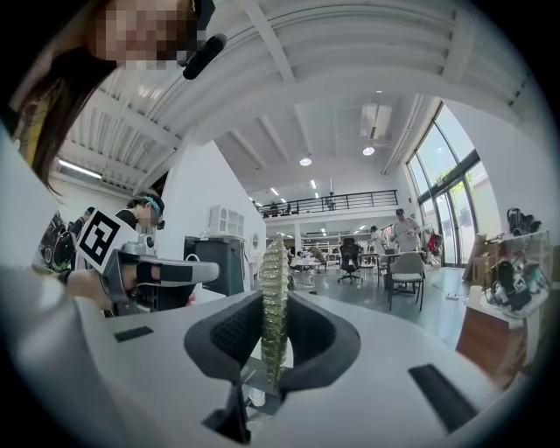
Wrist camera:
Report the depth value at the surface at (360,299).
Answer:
Approximately 183.3 cm.
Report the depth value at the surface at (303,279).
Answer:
Approximately 363.5 cm.
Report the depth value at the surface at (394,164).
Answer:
Approximately 439.4 cm.
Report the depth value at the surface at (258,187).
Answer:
Approximately 718.2 cm.
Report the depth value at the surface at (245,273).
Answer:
Approximately 166.8 cm.
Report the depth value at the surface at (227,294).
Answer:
Approximately 129.6 cm.
